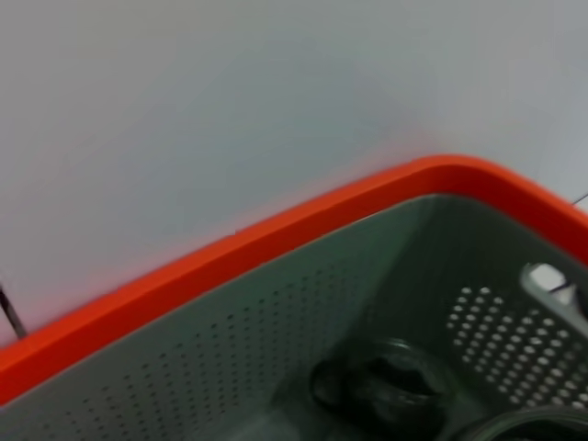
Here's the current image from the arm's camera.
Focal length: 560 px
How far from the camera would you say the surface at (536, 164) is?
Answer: 0.450 meters
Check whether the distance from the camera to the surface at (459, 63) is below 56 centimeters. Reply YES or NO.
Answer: YES
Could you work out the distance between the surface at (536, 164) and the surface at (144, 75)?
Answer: 0.353 meters
